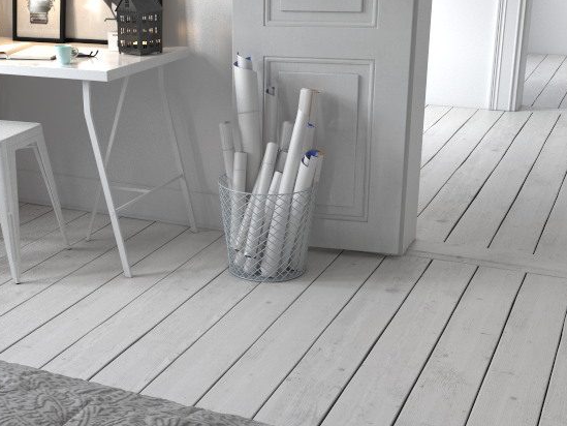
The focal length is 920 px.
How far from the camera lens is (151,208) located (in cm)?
404

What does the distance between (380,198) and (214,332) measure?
3.14 ft

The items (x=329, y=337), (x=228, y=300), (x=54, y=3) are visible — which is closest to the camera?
(x=329, y=337)

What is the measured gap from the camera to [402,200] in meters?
3.61

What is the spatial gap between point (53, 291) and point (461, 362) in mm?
1451

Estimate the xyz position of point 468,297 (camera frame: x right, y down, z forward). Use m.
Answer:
(0.65, 0.30, 3.29)

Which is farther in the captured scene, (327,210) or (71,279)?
(327,210)

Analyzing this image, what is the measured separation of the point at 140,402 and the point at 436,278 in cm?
221

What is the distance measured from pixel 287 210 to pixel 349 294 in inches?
14.8

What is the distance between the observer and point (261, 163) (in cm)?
347

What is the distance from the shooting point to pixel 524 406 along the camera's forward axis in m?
2.57

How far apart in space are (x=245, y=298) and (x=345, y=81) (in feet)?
2.95

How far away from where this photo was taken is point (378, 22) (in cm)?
337

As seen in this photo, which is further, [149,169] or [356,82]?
[149,169]

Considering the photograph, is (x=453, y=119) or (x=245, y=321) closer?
(x=245, y=321)

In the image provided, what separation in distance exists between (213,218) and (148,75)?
0.67 meters

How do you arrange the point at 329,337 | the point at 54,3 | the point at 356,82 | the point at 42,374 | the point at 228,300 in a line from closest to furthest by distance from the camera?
the point at 42,374 < the point at 329,337 < the point at 228,300 < the point at 356,82 < the point at 54,3

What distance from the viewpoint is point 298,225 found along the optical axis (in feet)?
10.9

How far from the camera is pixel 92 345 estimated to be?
9.34 ft

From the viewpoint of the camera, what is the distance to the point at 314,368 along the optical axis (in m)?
2.74

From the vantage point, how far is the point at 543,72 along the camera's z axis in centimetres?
786

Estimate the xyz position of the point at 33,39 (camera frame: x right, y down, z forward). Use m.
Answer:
(-1.06, -0.74, 3.85)

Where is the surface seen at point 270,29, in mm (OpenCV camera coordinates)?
(-52, -685, 3459)
